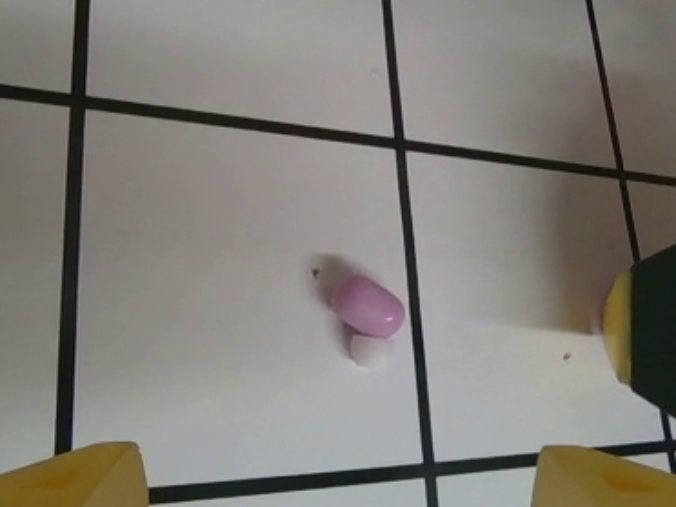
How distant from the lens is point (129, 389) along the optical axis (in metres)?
0.18

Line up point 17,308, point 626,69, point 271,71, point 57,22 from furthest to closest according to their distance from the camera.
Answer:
point 626,69
point 271,71
point 57,22
point 17,308

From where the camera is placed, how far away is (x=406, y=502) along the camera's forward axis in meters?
0.20

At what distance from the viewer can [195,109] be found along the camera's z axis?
20.2cm

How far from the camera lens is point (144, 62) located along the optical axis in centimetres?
19.9

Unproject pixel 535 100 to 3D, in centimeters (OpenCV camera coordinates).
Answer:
(7.3, -5.7, 26.5)

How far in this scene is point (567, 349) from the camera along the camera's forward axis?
24.3 centimetres

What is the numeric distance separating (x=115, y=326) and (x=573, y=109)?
188 mm

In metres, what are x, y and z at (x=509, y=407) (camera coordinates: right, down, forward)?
(0.053, 0.048, 0.226)

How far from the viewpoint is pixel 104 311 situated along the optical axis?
17.8 cm

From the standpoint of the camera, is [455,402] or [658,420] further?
[658,420]

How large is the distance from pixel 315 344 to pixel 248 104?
73mm

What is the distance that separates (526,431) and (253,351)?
9.3 centimetres

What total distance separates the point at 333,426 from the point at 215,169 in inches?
3.07

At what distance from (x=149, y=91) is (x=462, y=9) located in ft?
0.41

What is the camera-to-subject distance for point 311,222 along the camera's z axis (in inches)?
8.29

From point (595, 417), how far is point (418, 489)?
7.3cm

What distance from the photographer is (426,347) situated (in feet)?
0.71

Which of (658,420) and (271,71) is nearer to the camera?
(271,71)

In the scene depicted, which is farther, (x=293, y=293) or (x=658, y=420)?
(x=658, y=420)

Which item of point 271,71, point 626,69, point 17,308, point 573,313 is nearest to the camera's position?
point 17,308

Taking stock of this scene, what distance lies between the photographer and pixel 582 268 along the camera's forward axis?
25.5 centimetres

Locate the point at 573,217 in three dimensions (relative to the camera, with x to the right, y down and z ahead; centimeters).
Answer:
(8.5, -1.3, 25.9)
